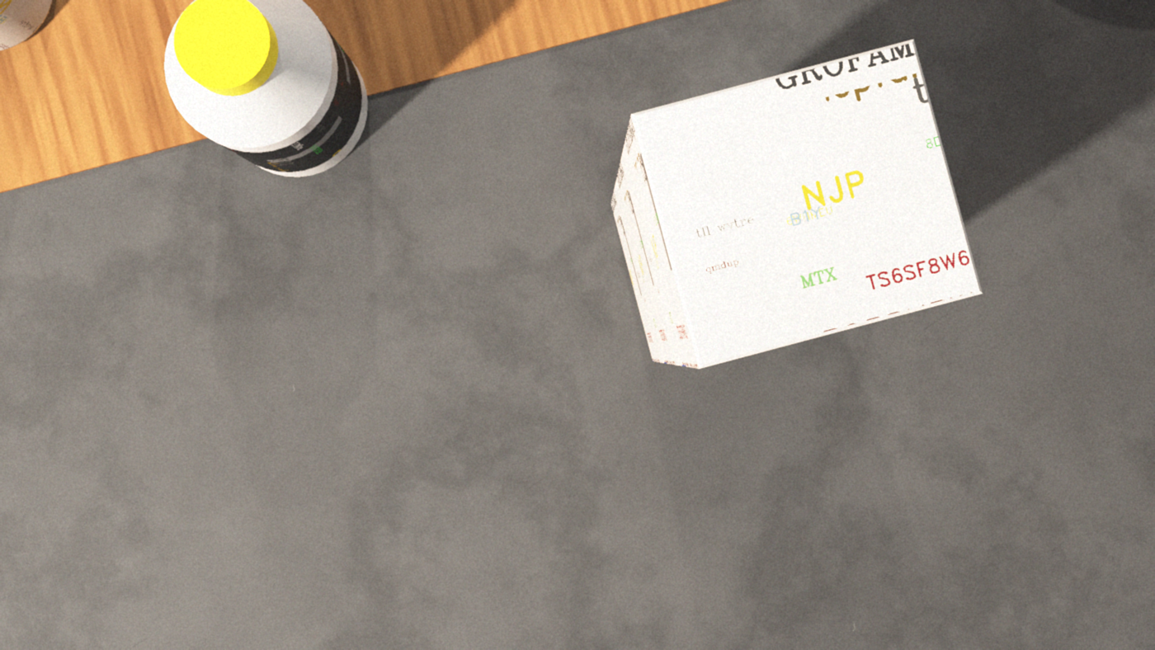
What is the depth value of the box located at x=789, y=209? 34.3 cm
Is distance camera to the bottle located at x=266, y=83 smaller than 20 cm? (Y/N) N
Depth check: is the spot at x=223, y=2 in front of the spot at x=440, y=402 from the camera's point of view? (Y/N) Y
Which lies at the greater depth: the spot at x=421, y=340 or the spot at x=306, y=21? the spot at x=421, y=340
Range to the spot at x=817, y=398? 55.6 cm
What is the direct line distance between the box located at x=789, y=209 and the spot at x=817, y=398? 22.4 cm
Could you estimate how far the spot at x=840, y=49 is from the camera? 55.8 cm
